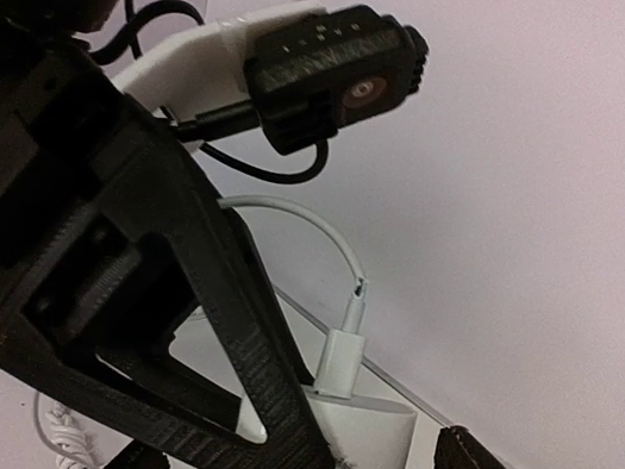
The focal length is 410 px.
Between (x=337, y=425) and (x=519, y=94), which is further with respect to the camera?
(x=519, y=94)

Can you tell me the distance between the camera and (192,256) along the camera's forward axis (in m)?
0.076

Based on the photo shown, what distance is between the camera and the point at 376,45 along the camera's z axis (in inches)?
4.06

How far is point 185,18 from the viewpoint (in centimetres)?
59.9

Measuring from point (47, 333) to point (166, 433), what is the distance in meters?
0.033

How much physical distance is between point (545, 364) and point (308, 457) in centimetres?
38.2

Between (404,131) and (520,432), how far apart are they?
1.193ft

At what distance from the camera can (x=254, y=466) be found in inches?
2.94

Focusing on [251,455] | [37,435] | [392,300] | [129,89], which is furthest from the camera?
[392,300]

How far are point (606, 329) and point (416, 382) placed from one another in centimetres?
24.5

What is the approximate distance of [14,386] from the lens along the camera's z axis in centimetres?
32.8

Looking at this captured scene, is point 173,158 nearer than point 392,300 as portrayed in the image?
Yes

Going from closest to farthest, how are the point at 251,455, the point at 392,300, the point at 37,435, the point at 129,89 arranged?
the point at 251,455 < the point at 129,89 < the point at 37,435 < the point at 392,300

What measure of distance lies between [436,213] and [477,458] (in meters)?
0.365

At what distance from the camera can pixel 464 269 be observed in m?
0.410

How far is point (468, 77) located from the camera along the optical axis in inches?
14.18

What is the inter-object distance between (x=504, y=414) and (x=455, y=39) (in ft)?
1.330

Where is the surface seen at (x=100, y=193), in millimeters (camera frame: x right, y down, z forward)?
(-42, -9, 74)

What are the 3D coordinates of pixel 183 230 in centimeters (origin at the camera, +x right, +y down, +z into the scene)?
(-2.5, -0.1, 7.6)

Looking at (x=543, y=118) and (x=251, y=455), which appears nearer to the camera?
(x=251, y=455)

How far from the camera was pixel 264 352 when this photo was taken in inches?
3.06

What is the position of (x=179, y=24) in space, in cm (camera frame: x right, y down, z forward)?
(-21.9, -35.2, 59.7)

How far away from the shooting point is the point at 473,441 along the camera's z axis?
8.1 cm
